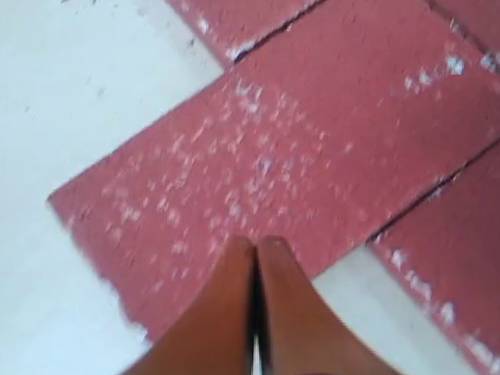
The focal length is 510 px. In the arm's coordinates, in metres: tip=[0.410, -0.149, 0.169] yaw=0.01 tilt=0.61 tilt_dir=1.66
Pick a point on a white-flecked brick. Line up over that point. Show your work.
White-flecked brick: pixel (261, 165)
Spot straight below the gripper: (267, 273)
Gap right in the picture ~ -0.002 m
Gap up in the picture ~ 0.053 m
Picture right, in the arm's axes = (cos(yaw), sin(yaw)) = (cos(0.01), sin(0.01)) = (1.000, 0.010)
Picture up, in the arm's axes = (-sin(yaw), cos(yaw)) = (-0.010, 1.000)
Move = gap right * picture right + gap up * picture up = -0.002 * (1.000, 0.010) + 0.053 * (-0.010, 1.000) = (-0.003, 0.053) m
Goal = tip + move = (0.410, -0.149) + (-0.003, 0.053) = (0.407, -0.096) m
Distance to move = sqrt((-0.003)**2 + 0.053**2) = 0.053 m
Lined up to begin with (within 0.02 m)? 0.053 >= 0.02, so no
